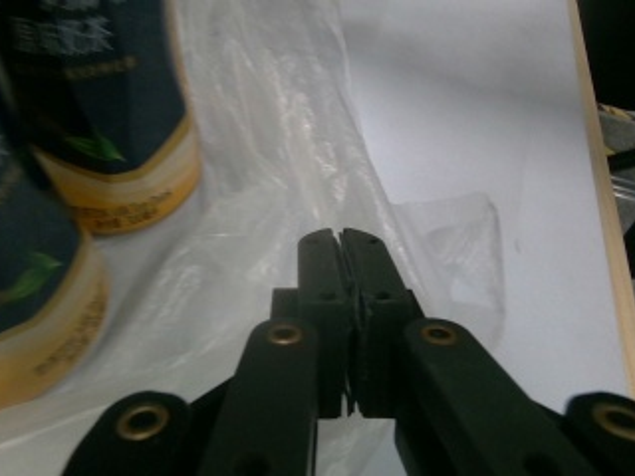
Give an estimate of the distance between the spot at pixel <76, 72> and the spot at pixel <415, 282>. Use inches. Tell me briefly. Best guess: 5 inches.
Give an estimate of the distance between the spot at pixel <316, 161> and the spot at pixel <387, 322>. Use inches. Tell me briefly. Best guess: 4 inches.
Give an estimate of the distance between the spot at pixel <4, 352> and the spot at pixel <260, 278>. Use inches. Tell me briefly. Best guess: 3 inches.
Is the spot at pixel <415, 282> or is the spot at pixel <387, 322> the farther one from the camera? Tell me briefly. Farther: the spot at pixel <415, 282>
